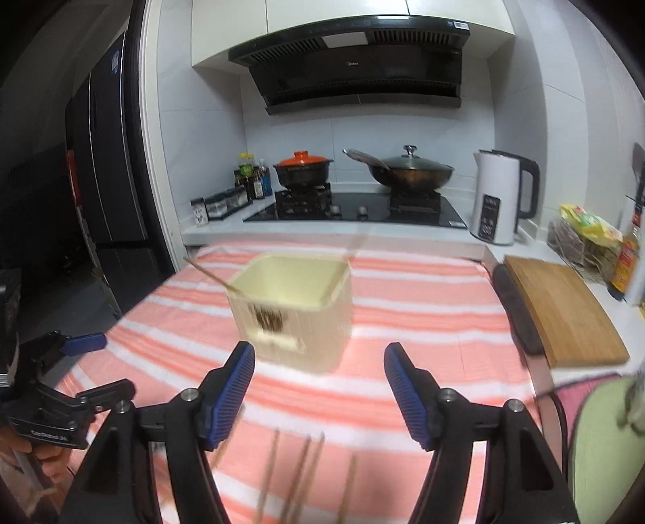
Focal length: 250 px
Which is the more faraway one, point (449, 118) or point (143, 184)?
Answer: point (449, 118)
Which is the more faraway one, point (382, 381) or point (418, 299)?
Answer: point (418, 299)
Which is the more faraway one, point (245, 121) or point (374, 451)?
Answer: point (245, 121)
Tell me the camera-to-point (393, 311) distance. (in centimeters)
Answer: about 44.1 cm
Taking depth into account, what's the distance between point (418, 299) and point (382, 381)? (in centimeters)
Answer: about 20.9 cm
